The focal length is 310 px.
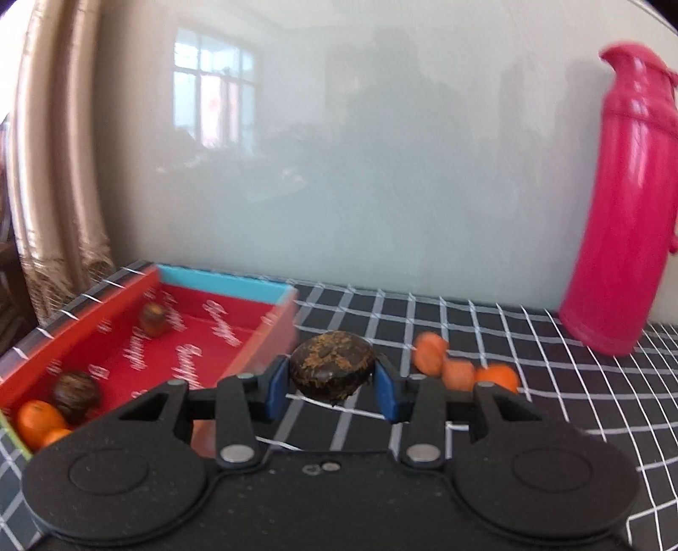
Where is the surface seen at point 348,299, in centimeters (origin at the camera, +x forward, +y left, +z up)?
(38.0, -2.0, -1.3)

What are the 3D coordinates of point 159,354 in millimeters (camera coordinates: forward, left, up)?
(268, 166, -63)

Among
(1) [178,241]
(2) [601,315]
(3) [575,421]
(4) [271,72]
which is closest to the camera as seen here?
(3) [575,421]

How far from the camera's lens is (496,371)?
0.709 feet

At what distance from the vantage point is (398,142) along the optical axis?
0.356 metres

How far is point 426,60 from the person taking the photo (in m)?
0.299

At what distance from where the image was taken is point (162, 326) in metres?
0.288

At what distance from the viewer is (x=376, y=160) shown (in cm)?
37.3

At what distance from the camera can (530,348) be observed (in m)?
0.292

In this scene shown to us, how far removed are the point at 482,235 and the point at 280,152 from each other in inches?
11.49

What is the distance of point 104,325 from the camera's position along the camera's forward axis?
0.789 feet

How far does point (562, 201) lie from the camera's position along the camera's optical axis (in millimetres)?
325

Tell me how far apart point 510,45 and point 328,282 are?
42.5 cm

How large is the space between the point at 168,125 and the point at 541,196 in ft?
1.846

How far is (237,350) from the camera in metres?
0.282

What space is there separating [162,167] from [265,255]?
241 mm

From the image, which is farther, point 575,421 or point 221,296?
point 221,296

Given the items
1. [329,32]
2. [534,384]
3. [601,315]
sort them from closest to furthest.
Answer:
[534,384] < [601,315] < [329,32]

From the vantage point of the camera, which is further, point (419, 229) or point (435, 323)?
point (419, 229)

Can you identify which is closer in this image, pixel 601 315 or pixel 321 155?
pixel 601 315

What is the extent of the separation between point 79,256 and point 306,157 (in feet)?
1.544

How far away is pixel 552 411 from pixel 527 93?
361 mm

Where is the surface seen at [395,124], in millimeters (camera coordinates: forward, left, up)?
(347, -78, 202)
